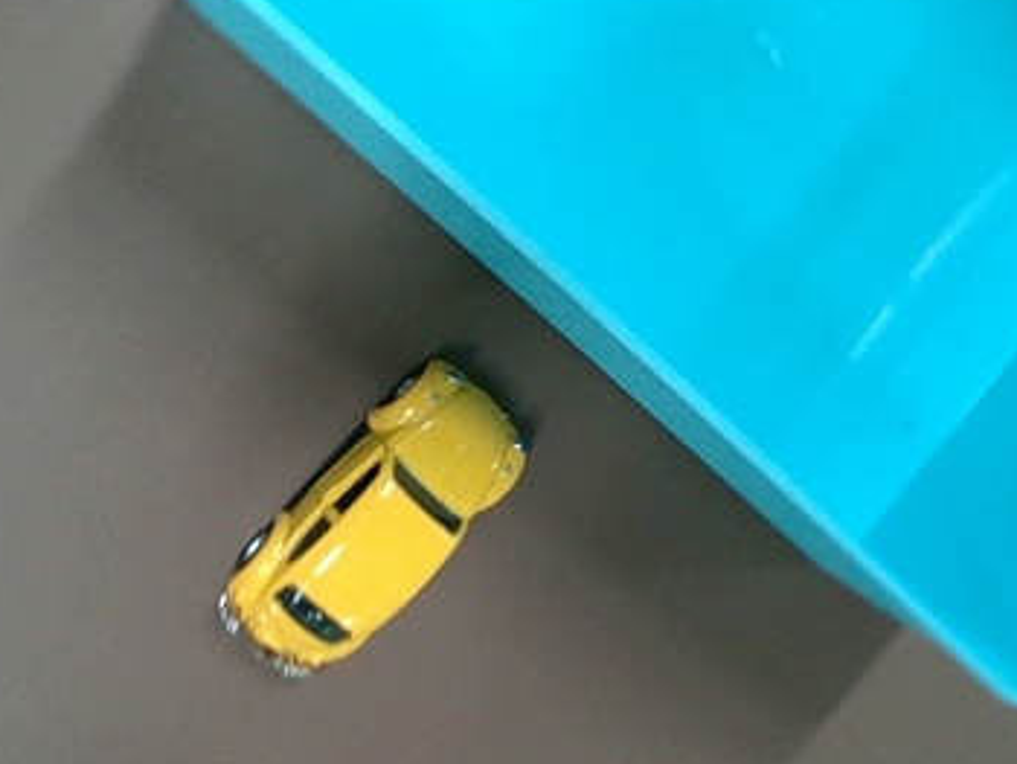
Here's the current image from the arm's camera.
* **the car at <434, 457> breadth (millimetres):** 50
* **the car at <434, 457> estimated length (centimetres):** 11.0
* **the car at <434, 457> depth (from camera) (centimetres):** 34.8
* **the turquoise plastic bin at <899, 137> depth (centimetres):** 38.5
